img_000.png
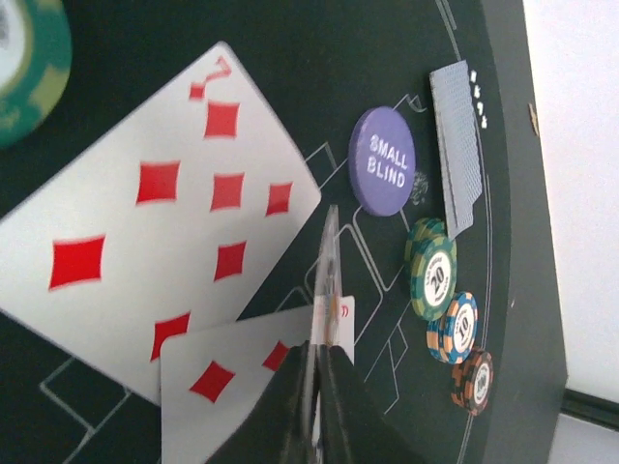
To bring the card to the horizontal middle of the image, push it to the right.
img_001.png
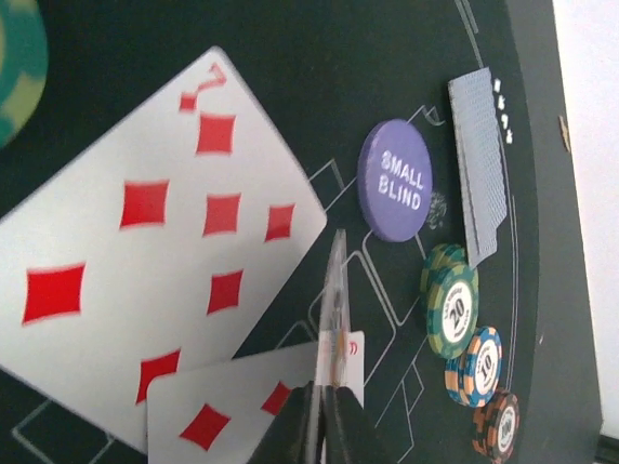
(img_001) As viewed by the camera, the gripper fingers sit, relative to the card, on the right.
